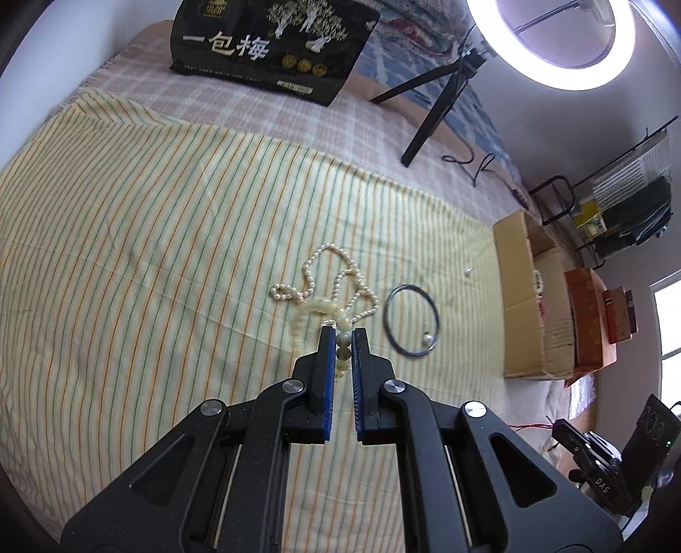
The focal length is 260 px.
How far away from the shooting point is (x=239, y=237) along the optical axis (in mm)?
190

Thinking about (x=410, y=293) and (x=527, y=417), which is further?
(x=527, y=417)

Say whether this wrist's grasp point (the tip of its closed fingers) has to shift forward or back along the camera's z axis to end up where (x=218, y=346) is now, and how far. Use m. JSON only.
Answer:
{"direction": "forward", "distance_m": 0.026}

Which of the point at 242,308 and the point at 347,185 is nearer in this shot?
the point at 242,308

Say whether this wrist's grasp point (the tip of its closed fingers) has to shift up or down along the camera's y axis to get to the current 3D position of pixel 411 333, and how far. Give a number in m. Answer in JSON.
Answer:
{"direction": "down", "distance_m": 0.026}

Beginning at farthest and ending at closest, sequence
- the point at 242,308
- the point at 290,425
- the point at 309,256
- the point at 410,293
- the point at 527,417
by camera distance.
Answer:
the point at 527,417
the point at 410,293
the point at 309,256
the point at 242,308
the point at 290,425

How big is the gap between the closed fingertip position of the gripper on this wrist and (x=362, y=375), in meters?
0.045

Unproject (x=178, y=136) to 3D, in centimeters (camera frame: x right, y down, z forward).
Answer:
(-15.2, -12.3, 18.7)

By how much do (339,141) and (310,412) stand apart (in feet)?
0.946

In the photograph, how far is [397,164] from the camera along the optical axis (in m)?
0.322

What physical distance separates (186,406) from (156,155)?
0.203m

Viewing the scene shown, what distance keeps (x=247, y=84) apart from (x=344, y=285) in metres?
0.273

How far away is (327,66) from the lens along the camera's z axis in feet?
0.820

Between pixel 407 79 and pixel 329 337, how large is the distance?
0.709 metres

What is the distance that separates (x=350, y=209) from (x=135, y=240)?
192 mm

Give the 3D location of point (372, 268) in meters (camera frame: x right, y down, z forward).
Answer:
(0.028, 0.000, 0.238)

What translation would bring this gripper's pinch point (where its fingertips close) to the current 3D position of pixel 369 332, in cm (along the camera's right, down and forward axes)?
(2.3, 1.9, 8.3)

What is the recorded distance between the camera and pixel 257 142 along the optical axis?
227 millimetres

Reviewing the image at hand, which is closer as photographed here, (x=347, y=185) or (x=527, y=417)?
(x=347, y=185)

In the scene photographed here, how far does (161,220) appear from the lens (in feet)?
0.531

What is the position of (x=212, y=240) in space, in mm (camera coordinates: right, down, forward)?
(-96, -20, 178)

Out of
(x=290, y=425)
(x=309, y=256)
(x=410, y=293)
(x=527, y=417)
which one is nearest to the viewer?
(x=290, y=425)

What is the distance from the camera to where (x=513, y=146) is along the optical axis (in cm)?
151.7

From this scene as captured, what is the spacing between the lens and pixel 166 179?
0.569 feet

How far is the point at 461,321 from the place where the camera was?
0.888 ft

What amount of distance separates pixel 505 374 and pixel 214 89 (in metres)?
0.512

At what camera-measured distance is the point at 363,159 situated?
0.290 metres
